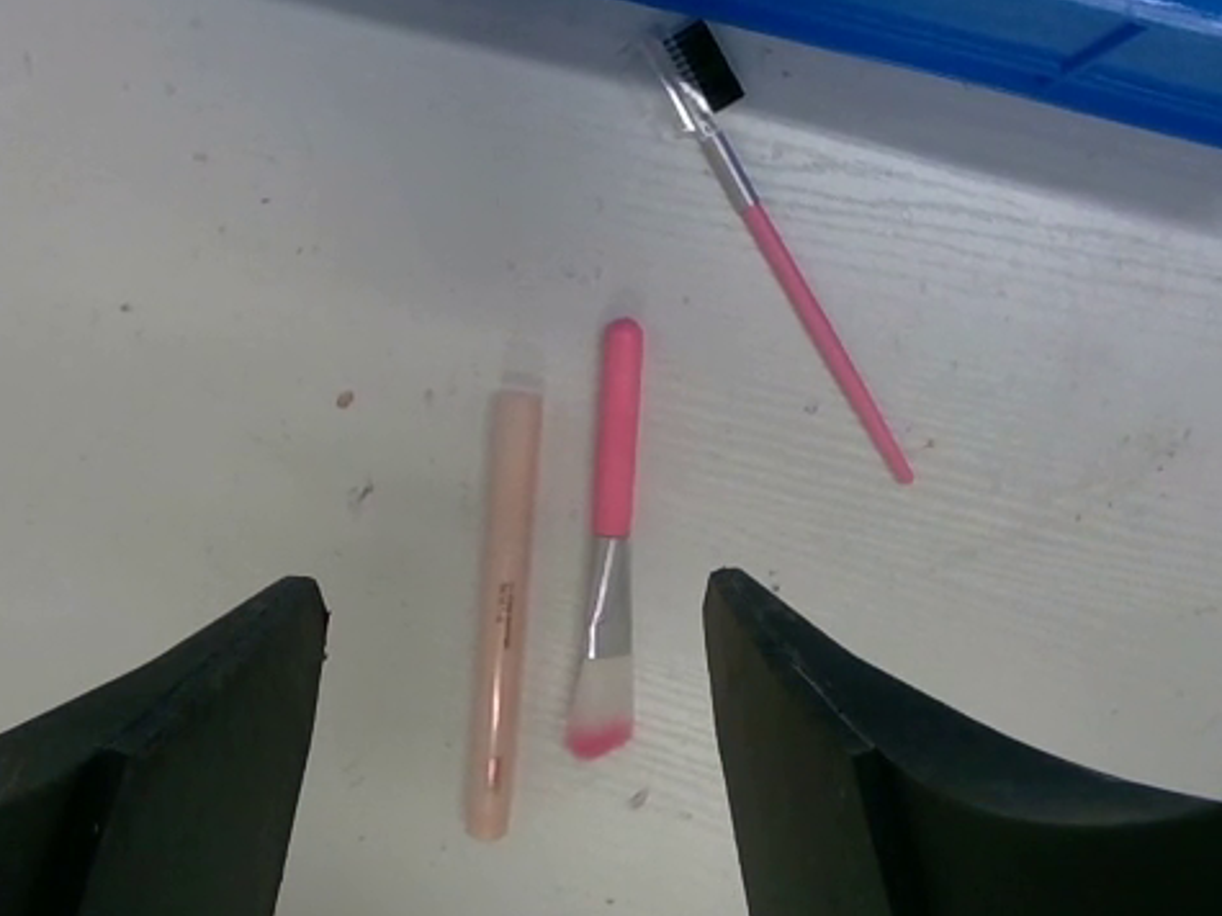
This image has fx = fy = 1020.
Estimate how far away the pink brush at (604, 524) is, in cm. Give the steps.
True span ≈ 12.3 cm
Edge pixels: (598, 755), (610, 326)
Span in pixels = sqrt((610 - 598)^2 + (755 - 326)^2) = 429 px
Distance from the camera = focal length * true span / span in pixels = 1020 * 12.3 / 429 = 29.2 cm
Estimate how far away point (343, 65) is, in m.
0.274
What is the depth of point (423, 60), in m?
0.271
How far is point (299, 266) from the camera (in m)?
0.285
